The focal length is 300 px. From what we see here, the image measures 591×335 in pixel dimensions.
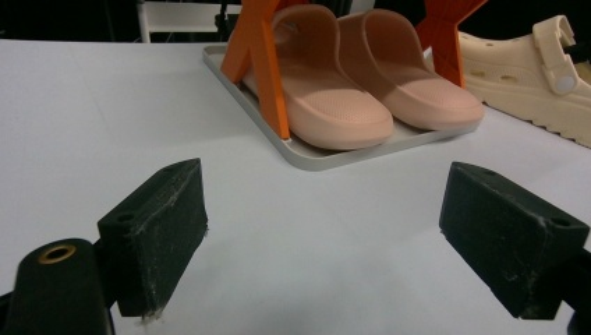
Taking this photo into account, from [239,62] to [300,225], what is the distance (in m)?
0.172

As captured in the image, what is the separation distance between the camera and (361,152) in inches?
9.65

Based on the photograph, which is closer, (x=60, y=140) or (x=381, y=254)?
(x=381, y=254)

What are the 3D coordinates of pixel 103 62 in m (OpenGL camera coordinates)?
(-0.211, 0.116, -0.331)

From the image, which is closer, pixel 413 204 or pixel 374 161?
pixel 413 204

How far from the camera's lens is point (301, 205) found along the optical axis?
0.199 metres

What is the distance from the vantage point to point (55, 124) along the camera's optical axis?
0.229 metres

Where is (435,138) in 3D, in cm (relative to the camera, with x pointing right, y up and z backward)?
(13.5, 2.8, -29.2)

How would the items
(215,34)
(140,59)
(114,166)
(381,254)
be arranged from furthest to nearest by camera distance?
(215,34) > (140,59) > (114,166) > (381,254)

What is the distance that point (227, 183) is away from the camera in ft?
0.676

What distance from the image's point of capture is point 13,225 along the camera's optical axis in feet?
0.516

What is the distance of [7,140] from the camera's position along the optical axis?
208 mm

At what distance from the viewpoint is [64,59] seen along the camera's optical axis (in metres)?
0.323

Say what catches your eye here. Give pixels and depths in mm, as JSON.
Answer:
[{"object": "slippers", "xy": [349, 90], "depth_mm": 265}]

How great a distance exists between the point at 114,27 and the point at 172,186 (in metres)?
1.727

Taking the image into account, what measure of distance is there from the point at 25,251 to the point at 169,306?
78mm

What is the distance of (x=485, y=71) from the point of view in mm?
370

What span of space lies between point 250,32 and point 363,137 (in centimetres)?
12.5
